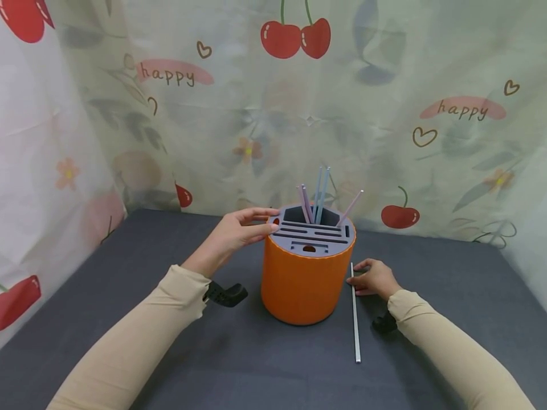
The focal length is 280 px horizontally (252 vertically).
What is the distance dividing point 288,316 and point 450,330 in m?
0.259

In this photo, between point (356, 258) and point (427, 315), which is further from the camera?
point (356, 258)

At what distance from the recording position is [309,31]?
1.680 ft

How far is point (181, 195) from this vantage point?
0.774 metres

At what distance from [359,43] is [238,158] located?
0.371 meters

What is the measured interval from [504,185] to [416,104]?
331mm

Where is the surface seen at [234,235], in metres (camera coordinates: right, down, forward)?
(-0.056, 0.050, 0.427)

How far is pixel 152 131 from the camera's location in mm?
728

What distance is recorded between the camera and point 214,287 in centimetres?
41.3

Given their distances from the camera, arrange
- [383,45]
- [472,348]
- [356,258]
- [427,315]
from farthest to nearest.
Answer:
[356,258] → [383,45] → [427,315] → [472,348]

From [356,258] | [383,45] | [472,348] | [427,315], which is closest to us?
[472,348]

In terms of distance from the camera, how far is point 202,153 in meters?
0.686

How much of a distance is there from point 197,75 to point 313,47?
0.232m

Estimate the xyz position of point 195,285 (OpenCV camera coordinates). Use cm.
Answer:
(-10.2, 11.8, 38.7)

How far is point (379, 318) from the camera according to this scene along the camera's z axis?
513mm

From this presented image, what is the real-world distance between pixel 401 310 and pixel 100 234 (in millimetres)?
667

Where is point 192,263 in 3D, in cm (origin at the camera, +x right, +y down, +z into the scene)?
(-10.9, 8.9, 40.0)

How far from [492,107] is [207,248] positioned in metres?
0.620

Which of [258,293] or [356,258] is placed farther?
[356,258]

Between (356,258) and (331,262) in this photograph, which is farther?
(356,258)

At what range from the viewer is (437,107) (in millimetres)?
548

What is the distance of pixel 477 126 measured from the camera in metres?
0.557

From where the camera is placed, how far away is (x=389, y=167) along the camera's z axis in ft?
2.137
